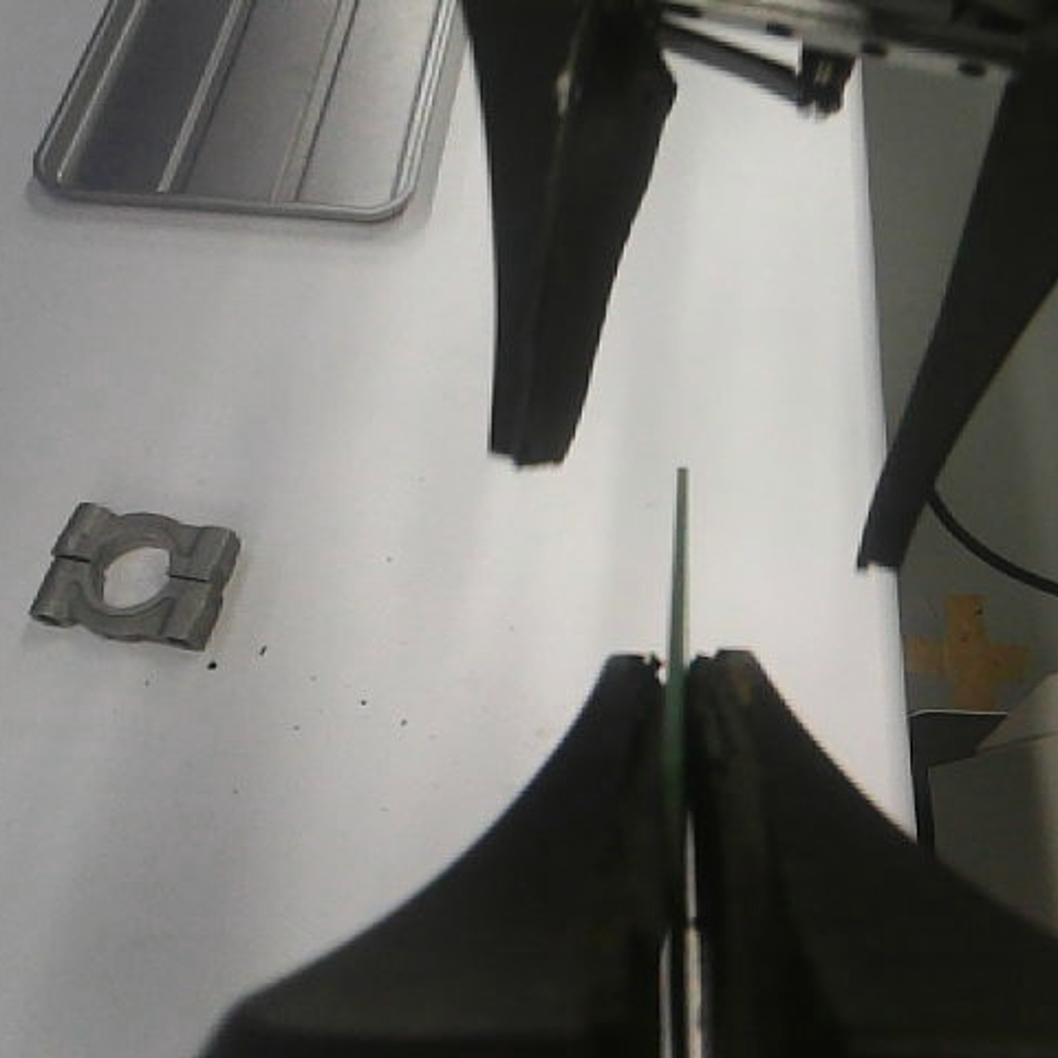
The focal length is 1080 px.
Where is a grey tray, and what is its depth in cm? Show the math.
Position in the image: (298, 109)
Endpoints: (58, 110), (446, 110)
Size in the image = 446 - 58 = 388 px
True size ≈ 15.2 cm
Distance from the camera = focal length · true size / size in the image = 1080 · 15.2 / 388 = 42.3 cm
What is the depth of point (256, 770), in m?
0.32
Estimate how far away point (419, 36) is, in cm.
48.1
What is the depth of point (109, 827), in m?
0.31
